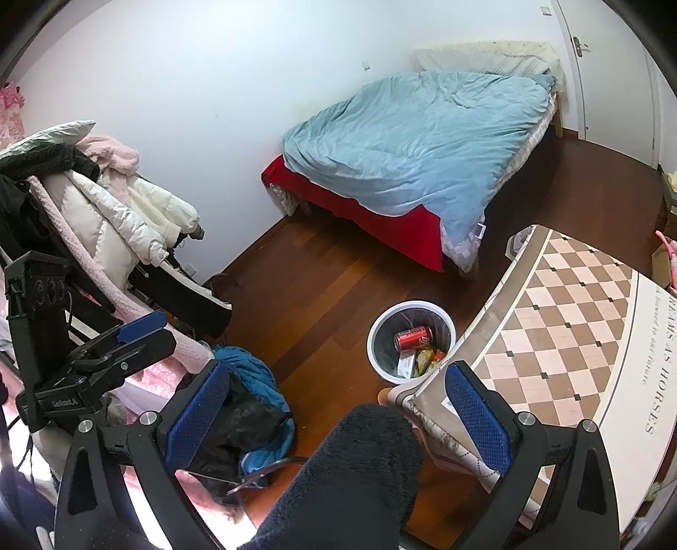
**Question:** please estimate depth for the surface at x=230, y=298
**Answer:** ~67.0 inches

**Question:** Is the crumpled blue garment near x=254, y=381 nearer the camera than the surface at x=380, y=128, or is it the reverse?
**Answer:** the crumpled blue garment near x=254, y=381

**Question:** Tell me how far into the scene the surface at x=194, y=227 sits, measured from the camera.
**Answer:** ~44.6 inches

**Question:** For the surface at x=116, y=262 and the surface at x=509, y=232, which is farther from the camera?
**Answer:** the surface at x=509, y=232

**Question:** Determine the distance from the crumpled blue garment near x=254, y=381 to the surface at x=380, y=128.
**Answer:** ~53.6 inches

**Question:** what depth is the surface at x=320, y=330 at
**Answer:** ~48.1 inches

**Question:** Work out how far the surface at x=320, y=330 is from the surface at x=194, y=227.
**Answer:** ~31.6 inches

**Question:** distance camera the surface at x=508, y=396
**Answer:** ~13.8 inches

